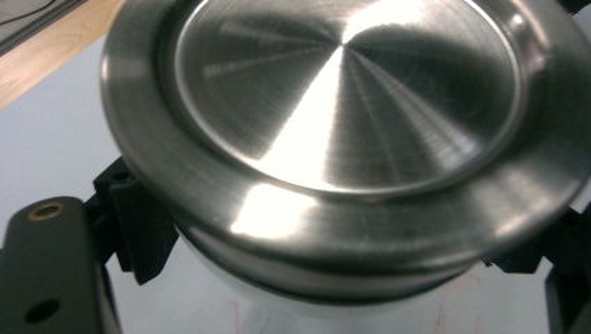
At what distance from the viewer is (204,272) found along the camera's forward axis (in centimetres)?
20.2

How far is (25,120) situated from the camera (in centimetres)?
26.4

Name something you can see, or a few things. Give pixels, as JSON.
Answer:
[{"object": "steel lid", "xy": [349, 98]}]

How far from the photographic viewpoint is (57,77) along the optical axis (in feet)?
0.948

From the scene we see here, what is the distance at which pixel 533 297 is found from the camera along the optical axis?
196mm

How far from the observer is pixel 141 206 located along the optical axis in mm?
77

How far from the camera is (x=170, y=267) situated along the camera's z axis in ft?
0.668

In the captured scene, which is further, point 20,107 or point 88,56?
point 88,56

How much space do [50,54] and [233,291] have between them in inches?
13.34

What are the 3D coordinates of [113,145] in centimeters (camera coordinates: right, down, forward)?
(-15.3, -1.8, 25.2)

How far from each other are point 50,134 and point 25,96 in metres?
0.057

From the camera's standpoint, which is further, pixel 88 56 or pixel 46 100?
pixel 88 56

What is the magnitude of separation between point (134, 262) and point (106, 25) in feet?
1.320

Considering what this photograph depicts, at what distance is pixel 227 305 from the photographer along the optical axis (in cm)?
19.2

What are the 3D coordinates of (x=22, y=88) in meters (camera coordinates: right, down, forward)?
(-0.277, -0.080, 0.305)

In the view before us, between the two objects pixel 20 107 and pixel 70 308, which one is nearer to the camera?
pixel 70 308

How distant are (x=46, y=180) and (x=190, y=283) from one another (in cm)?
14.7

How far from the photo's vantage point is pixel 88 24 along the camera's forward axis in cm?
37.2
